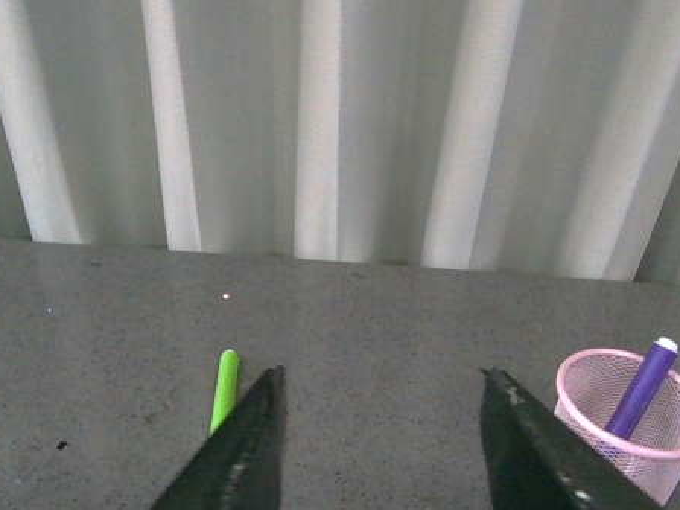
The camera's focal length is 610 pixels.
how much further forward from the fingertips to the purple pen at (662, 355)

8.7 inches.

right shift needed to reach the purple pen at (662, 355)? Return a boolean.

True

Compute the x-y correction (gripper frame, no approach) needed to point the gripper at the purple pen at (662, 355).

8.0 inches right, 6.6 inches down.

